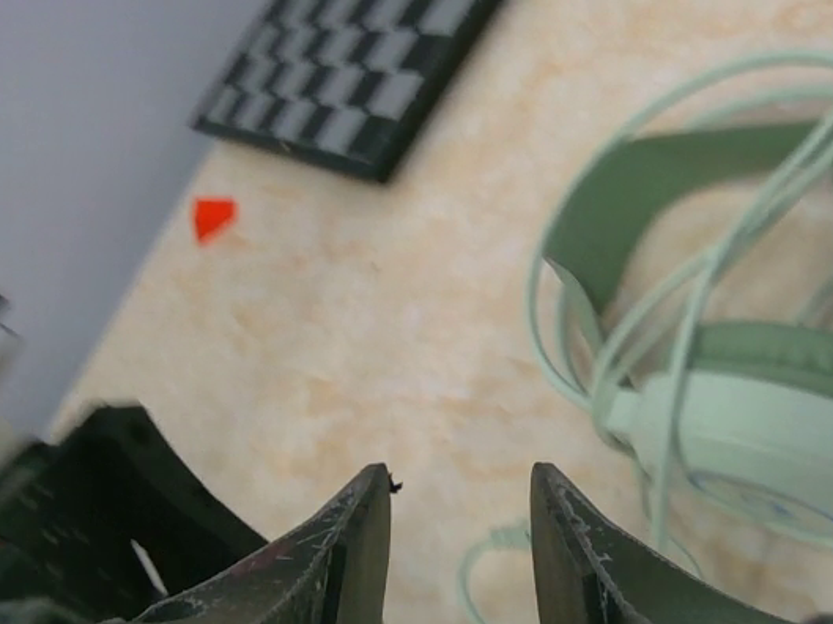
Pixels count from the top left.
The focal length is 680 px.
how far the mint-green headset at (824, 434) from gripper fingers
[cm] -> 9.7 cm in a straight line.
